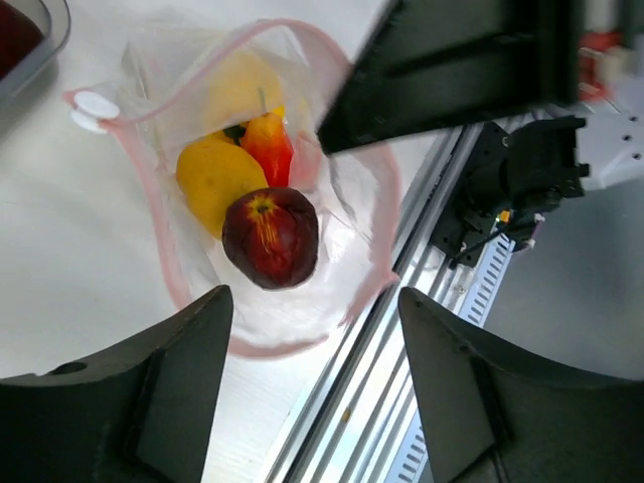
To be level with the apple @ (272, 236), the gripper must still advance 79 mm.
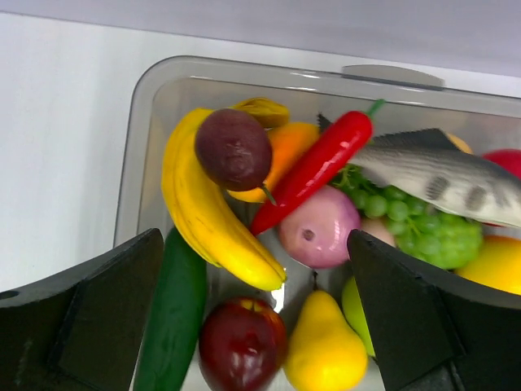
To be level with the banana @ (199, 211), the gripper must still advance 74 mm.
